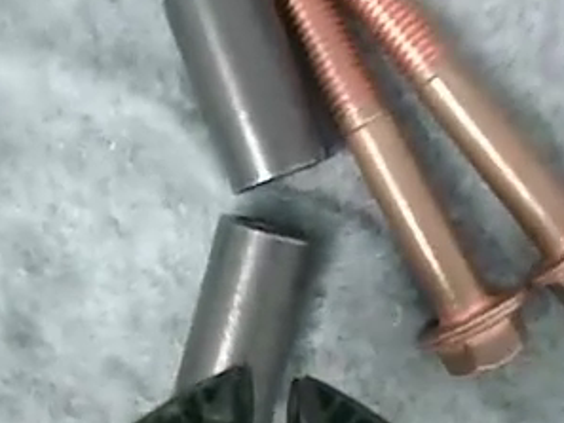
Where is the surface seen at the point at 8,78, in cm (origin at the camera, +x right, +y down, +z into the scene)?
(-4.8, -2.3, 15.7)

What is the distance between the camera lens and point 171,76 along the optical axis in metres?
0.154

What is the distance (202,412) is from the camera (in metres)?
0.117

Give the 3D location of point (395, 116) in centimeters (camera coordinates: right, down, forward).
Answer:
(2.0, -1.6, 14.7)

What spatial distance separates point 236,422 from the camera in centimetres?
11.8

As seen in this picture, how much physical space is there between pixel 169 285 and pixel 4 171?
0.036 m

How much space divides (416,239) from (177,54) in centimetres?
5.3

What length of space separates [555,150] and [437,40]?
2.9 cm

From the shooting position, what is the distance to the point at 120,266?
157 mm

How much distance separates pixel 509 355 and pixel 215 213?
0.057 metres

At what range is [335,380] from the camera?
154 millimetres

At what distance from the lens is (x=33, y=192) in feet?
0.516

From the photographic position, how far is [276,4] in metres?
0.146

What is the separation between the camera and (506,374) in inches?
5.93

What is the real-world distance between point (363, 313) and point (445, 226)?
0.023 m

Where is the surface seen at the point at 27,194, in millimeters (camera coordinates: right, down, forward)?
(-46, -3, 157)

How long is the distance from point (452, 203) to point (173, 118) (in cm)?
5.2

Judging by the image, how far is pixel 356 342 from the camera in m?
0.153
